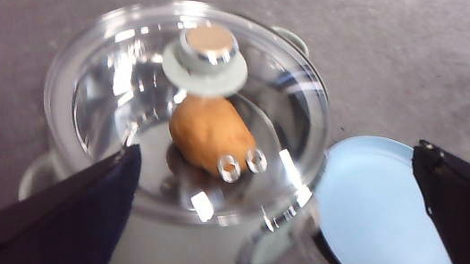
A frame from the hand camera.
Question: From the wrist camera view, is the orange-brown potato at (x=207, y=131) on the gripper's left side?
Answer: Yes

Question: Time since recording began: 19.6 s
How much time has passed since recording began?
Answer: 19.6 seconds have passed since recording began.

Question: In the direction the gripper is pointing, how far off is the orange-brown potato at (x=207, y=131)? Round it.
Answer: 22 centimeters from the fingertips.

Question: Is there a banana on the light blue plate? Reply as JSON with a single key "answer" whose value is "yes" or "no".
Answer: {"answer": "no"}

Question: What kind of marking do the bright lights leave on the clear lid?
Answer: They leave shiny white streaks and spots of reflected light.

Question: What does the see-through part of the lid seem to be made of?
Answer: Clear glass

